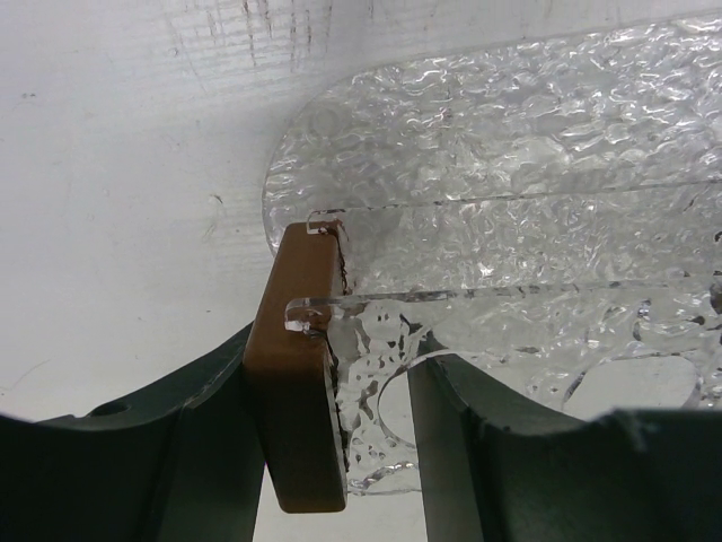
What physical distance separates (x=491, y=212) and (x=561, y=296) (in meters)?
0.071

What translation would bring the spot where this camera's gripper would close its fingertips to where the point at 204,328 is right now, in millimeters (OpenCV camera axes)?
(-68, 8, 61)

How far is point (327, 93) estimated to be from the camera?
6.33 inches

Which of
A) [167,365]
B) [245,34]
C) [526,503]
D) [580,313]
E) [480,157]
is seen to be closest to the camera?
[526,503]

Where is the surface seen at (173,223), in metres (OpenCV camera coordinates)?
(-0.077, -0.022, 0.184)

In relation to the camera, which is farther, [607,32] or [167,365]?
[167,365]

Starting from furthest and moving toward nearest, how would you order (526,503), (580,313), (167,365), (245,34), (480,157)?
(167,365) → (480,157) → (245,34) → (580,313) → (526,503)

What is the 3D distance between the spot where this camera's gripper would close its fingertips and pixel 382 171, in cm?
6.6

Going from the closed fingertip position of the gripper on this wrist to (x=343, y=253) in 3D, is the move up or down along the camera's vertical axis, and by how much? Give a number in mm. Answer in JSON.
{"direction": "up", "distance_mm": 25}

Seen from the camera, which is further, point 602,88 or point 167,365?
point 167,365

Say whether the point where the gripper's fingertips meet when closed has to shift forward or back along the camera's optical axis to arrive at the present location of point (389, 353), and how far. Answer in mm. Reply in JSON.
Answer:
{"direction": "back", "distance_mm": 43}

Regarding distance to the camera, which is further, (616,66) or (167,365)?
(167,365)

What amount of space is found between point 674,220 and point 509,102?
7.6 cm

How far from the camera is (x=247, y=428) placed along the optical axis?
0.337 ft

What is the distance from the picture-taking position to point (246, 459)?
10.3 centimetres

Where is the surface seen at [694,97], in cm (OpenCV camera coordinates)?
(12.7, -6.7, 16.5)

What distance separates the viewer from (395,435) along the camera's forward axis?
4.62 inches

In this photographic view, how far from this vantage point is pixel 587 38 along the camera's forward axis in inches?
6.08

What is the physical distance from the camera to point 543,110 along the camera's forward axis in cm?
16.6

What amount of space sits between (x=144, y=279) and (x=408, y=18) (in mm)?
151

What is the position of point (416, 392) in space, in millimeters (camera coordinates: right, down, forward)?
(15, 30, 114)

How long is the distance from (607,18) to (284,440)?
0.172m

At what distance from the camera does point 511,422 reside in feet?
0.220

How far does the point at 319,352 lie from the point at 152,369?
0.159 meters

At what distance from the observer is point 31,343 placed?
0.695 ft

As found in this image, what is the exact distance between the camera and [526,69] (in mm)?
159

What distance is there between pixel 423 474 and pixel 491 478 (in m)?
0.060
